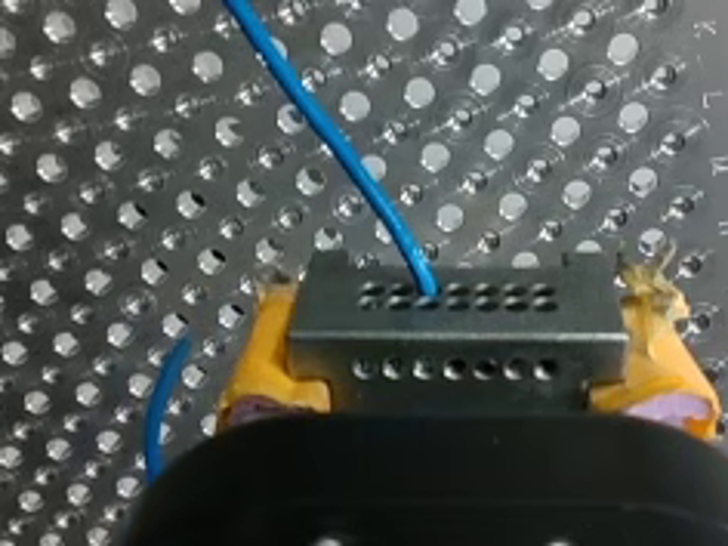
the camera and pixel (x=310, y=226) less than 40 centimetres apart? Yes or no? Yes.
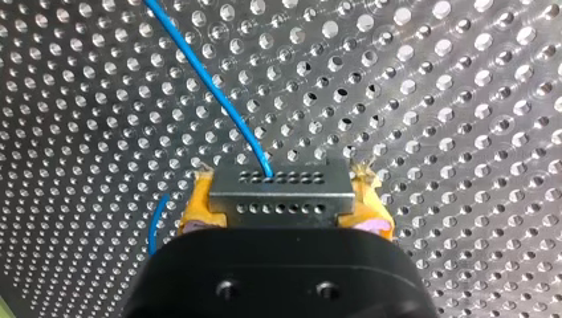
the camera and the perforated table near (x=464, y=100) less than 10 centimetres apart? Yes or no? No.
